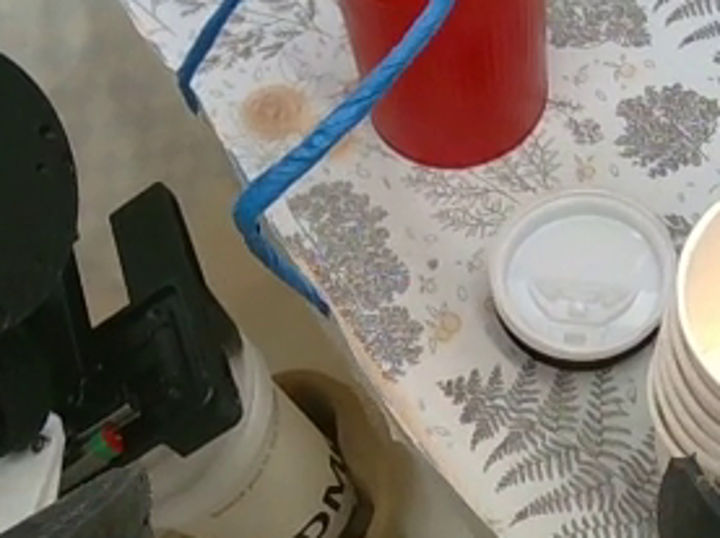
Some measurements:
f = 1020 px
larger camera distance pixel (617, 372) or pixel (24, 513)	pixel (617, 372)
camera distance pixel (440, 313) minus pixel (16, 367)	28.8 centimetres
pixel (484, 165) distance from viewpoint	58.5 centimetres
